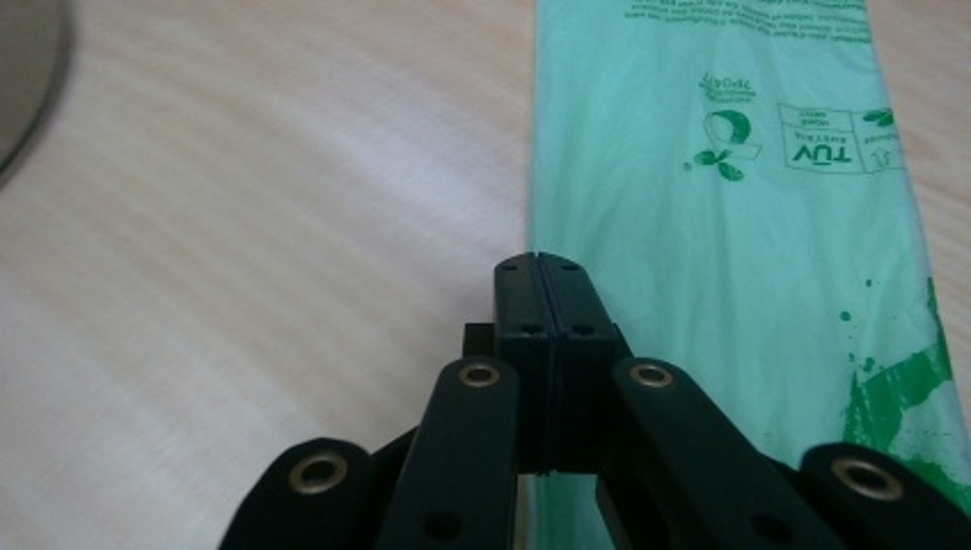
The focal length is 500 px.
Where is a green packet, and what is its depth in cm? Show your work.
Location: (722, 193)
Edge pixels: (564, 255), (926, 255)
Size in the image = 926 - 564 = 362 px
Real size ≈ 9.3 cm
Depth = focal length * real size / size in the image = 500 * 9.3 / 362 = 12.8 cm
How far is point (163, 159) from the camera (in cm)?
12.6
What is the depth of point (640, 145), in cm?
13.3
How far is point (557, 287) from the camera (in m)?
0.089
